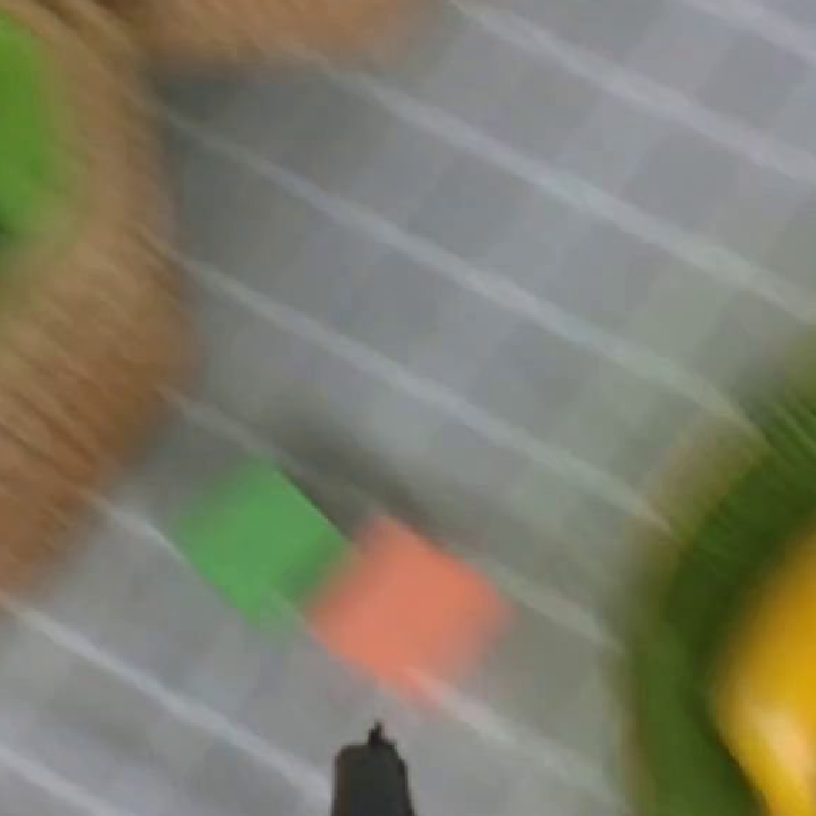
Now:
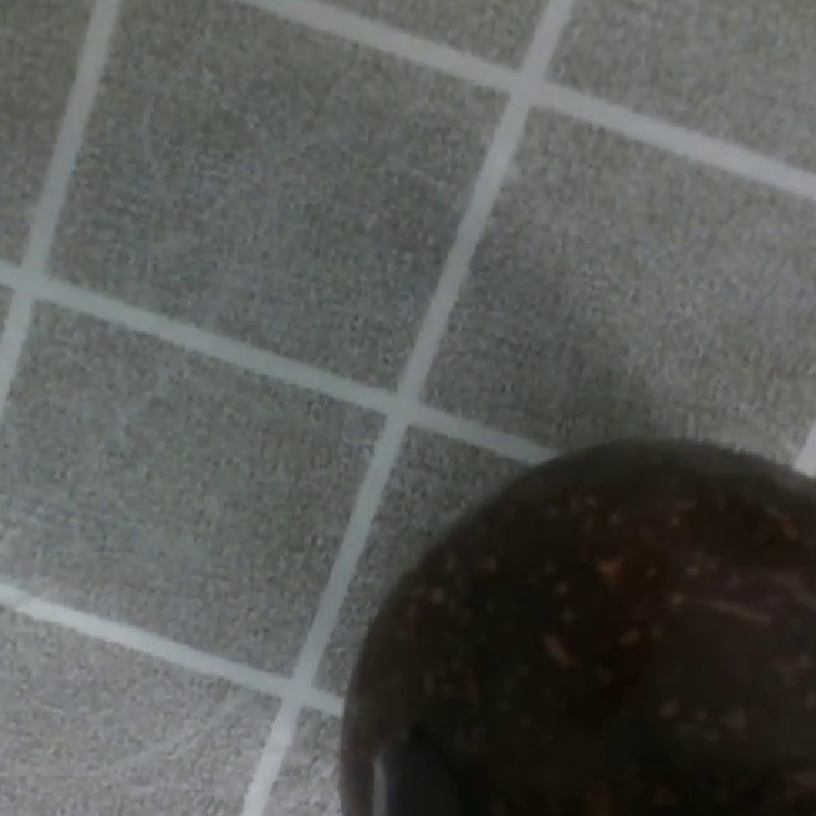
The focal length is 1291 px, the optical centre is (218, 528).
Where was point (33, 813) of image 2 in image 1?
out of view
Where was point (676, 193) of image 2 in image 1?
out of view
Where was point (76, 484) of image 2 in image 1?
out of view
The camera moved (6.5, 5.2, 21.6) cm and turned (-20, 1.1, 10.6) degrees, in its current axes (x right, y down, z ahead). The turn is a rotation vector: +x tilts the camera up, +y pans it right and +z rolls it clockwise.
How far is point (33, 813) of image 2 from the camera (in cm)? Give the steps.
Same point in image 1: out of view, so can't triangulate
Depth ~ 17.1 cm
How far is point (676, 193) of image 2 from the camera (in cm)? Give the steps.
Same point in image 1: out of view, so can't triangulate
Depth ~ 15.0 cm
